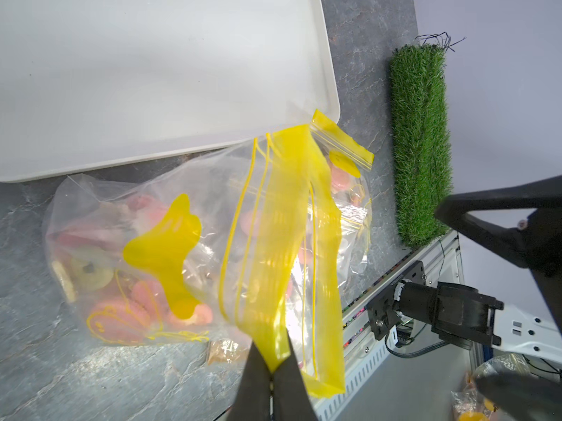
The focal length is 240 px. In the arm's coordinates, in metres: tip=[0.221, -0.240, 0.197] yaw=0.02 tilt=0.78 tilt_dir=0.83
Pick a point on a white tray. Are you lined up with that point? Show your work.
White tray: pixel (64, 86)
Going straight down, the gripper lands at: (168, 271)
Gap right in the image ~ -0.086 m
Gap up in the image ~ 0.151 m
Image right, in the arm's axes = (cos(yaw), sin(yaw)) = (cos(0.02), sin(0.02)) = (1.000, 0.020)
Image up, in the arm's axes = (-sin(yaw), cos(yaw)) = (-0.020, 1.000)
Move = gap right * image right + gap up * image up = -0.086 * (1.000, 0.020) + 0.151 * (-0.020, 1.000) = (-0.089, 0.149) m
New position = tip + move = (0.221, -0.240) + (-0.089, 0.149) = (0.132, -0.091) m
Length of the move = sqrt((-0.089)**2 + 0.149**2) = 0.174 m
Lined up (within 0.02 m)? 0.174 >= 0.02, so no
